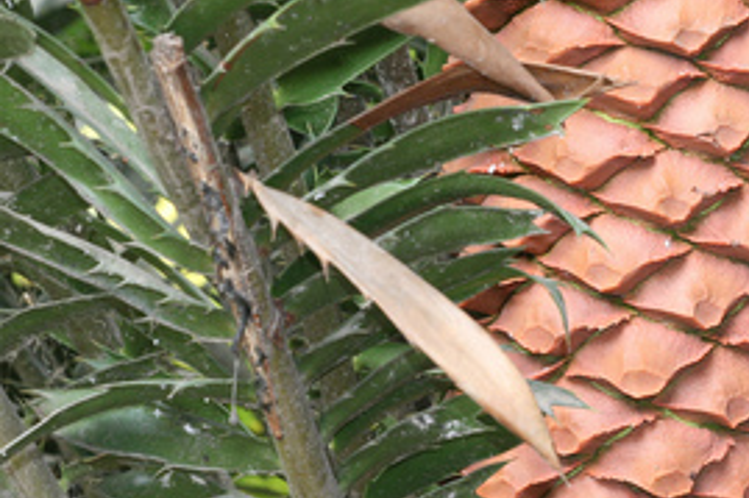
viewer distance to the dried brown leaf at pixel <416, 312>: 59.6 centimeters
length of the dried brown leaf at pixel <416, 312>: 10.0 centimeters
